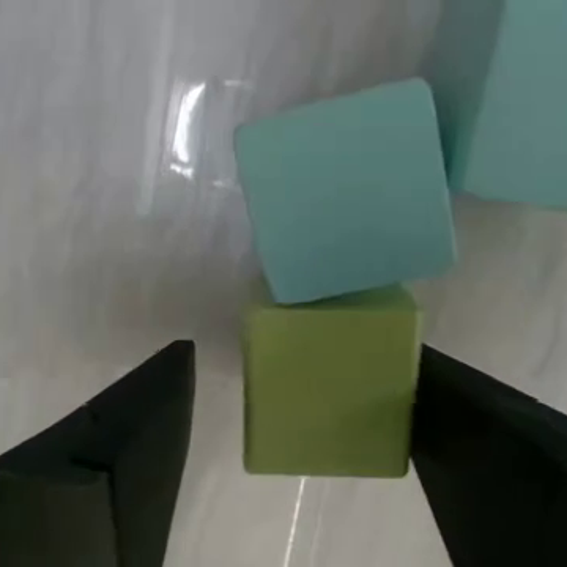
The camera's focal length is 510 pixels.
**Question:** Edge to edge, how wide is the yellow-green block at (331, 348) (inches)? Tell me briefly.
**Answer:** The yellow-green block at (331, 348) has a width of 1.1 in.

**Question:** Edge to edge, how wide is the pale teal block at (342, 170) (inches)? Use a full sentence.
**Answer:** The pale teal block at (342, 170) has a width of 1.3 in.

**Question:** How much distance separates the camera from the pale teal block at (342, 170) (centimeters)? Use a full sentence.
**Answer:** From the lens, the pale teal block at (342, 170) is about 8.3 cm away.

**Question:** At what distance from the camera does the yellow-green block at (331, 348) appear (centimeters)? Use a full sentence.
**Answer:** Measured from the camera, the yellow-green block at (331, 348) is 8.5 cm away.

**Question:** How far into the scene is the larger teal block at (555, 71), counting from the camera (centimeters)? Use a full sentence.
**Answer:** The z-distance from the camera to the larger teal block at (555, 71) is 8.0 cm.

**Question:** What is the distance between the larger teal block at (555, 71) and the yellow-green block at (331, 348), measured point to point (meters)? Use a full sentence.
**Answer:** The estimated distance from the yellow-green block at (331, 348) to the larger teal block at (555, 71) is 0.057 m.

